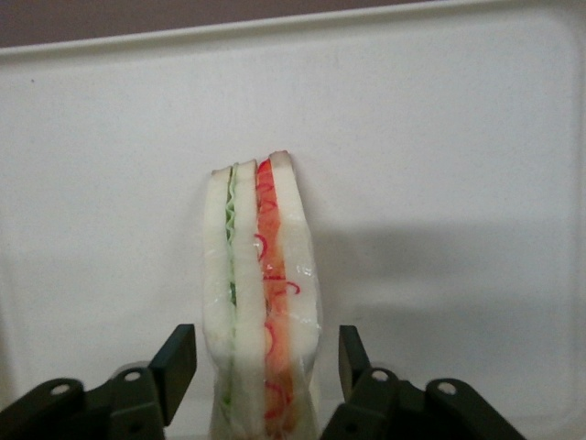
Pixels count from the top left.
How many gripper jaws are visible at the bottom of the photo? Two
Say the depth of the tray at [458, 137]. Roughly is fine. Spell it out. Twenty centimetres.
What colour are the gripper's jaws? Black
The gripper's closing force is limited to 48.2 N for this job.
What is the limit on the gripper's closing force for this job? 48.2 N
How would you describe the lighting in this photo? The lighting is rather dim, with soft shadows on the pale surface.
